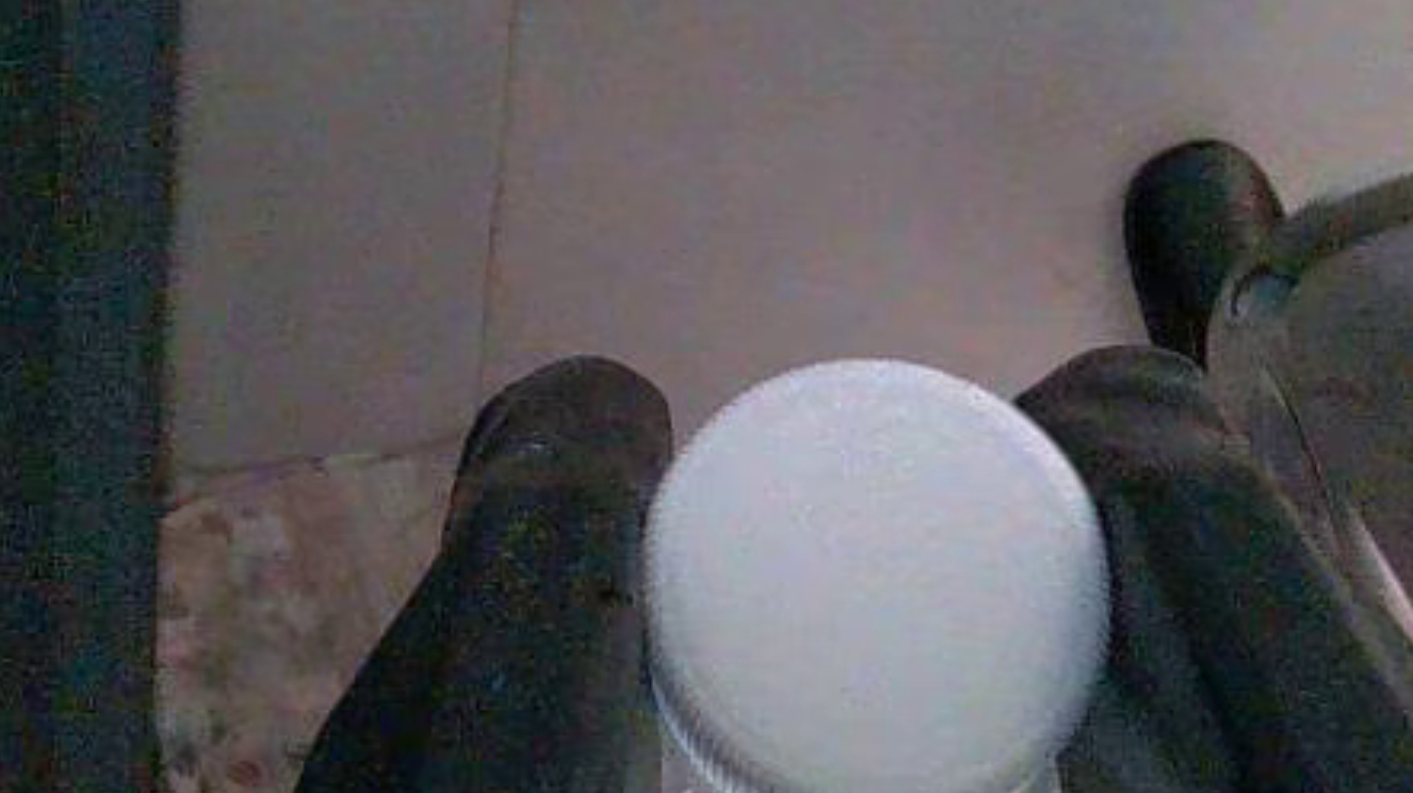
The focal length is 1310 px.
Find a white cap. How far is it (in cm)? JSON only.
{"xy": [877, 557], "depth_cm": 7.7}
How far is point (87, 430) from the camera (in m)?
0.769
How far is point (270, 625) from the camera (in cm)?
79.9
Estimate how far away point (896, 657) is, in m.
0.075
